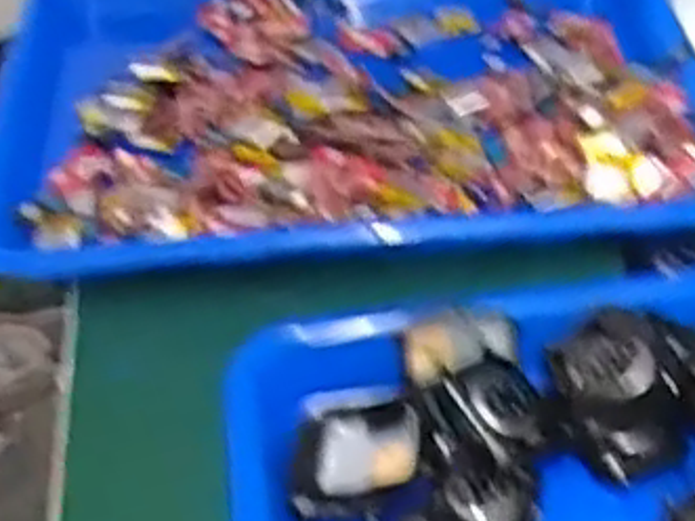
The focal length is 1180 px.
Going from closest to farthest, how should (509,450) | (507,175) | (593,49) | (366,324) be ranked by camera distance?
(509,450) → (366,324) → (507,175) → (593,49)

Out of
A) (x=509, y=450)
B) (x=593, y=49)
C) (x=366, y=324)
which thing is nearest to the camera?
(x=509, y=450)

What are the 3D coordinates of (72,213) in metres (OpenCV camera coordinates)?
(-0.117, -0.020, 0.513)

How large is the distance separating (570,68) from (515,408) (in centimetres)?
22.1

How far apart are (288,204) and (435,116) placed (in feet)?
0.309

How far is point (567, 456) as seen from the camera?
0.405m

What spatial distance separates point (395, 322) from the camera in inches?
17.22

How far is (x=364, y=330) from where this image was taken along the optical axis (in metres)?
0.436

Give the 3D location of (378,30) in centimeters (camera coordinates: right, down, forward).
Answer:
(1.7, -12.1, 62.0)

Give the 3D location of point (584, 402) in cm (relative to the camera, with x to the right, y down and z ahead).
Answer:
(8.1, 4.8, 40.1)

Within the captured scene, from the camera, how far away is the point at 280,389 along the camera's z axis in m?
0.423

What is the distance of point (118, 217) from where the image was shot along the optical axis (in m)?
0.509

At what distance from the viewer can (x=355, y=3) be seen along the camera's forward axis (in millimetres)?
644

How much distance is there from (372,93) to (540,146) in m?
0.087

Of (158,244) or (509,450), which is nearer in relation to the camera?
(509,450)

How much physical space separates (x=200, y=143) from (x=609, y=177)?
7.26 inches

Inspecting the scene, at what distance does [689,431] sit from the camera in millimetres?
412

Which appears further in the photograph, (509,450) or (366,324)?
(366,324)

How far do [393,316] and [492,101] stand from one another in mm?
160

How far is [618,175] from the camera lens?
1.632 feet

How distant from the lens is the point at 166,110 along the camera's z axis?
55.5cm

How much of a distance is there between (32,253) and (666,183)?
0.260m
